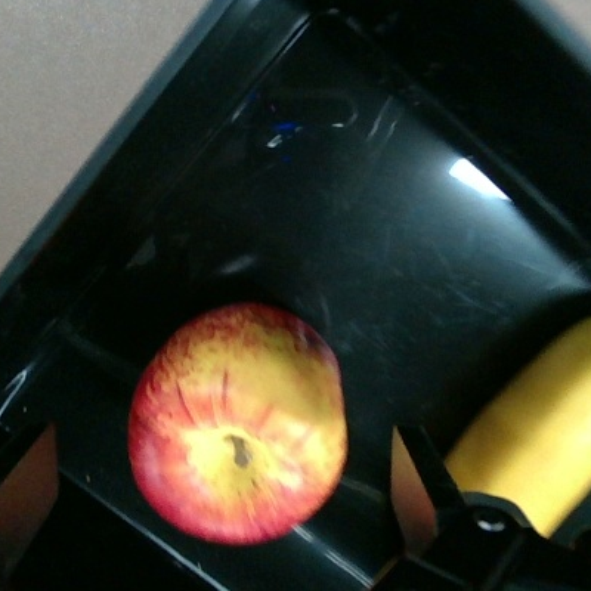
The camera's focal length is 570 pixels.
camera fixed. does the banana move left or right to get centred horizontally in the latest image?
left
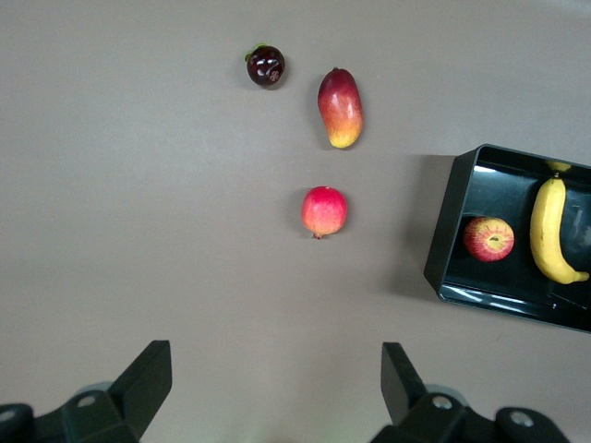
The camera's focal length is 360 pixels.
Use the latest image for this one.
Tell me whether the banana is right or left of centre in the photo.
right
